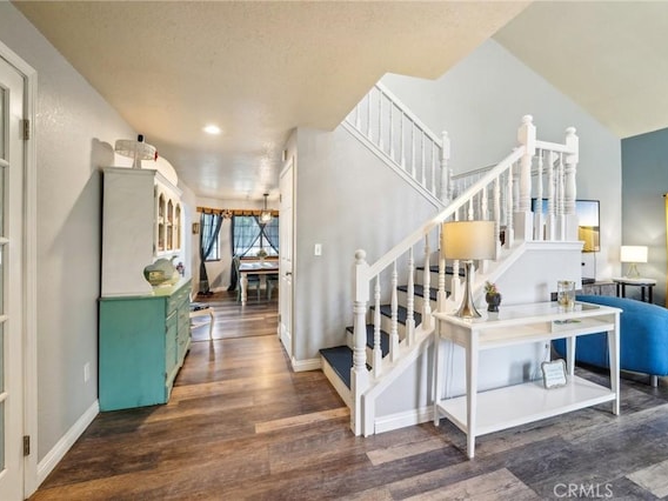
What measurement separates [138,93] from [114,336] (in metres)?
1.79

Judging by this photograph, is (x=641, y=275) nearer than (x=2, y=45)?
No

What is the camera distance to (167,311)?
95.7 inches

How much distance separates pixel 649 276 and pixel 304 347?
628 centimetres

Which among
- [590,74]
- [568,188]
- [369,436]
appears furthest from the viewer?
[590,74]

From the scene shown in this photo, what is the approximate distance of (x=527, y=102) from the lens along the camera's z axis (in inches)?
210

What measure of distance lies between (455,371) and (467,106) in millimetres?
4445

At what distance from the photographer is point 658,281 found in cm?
520

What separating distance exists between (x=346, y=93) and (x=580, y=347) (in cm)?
329

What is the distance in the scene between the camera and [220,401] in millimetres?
2466

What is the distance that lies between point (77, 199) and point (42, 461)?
1496mm

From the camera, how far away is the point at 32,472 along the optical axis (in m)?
1.54

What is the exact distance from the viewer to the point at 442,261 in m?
2.15

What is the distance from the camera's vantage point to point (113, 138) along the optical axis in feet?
8.25

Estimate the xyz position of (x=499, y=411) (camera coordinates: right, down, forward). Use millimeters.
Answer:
(1087, 1056, 2003)

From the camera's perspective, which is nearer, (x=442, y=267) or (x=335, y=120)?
(x=442, y=267)

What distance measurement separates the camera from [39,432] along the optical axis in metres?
1.62

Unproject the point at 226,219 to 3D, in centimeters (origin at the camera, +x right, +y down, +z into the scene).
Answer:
(-278, -81, 794)

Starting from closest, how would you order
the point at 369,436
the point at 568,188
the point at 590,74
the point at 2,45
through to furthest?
the point at 2,45 < the point at 369,436 < the point at 568,188 < the point at 590,74

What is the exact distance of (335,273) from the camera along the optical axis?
3084 mm

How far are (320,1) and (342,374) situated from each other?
2.38 meters

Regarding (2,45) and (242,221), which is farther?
(242,221)

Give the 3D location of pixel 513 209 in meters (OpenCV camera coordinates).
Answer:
(1.59, -0.36, 2.69)
